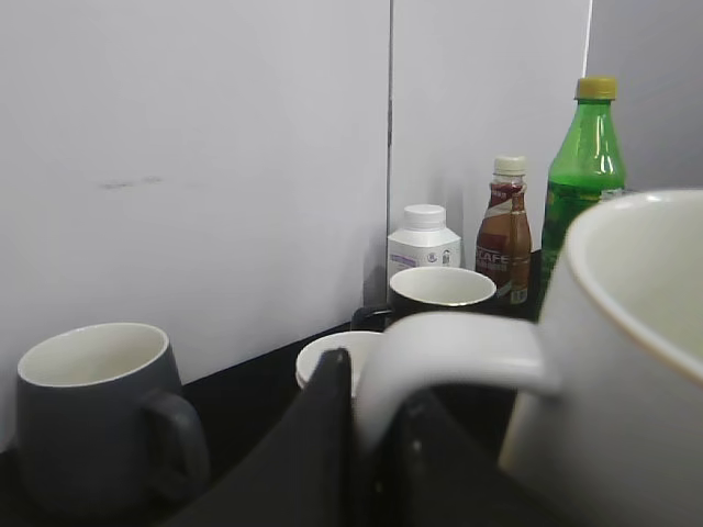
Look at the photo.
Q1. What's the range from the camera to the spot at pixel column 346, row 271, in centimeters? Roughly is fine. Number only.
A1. 54

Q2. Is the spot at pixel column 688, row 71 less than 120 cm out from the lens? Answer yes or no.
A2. yes

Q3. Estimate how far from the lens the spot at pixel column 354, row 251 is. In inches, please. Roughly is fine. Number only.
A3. 21

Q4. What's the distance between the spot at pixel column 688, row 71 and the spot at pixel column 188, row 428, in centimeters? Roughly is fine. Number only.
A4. 75

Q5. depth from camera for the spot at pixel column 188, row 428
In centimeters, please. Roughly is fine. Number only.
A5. 28

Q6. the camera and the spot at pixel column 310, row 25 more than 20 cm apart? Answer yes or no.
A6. yes

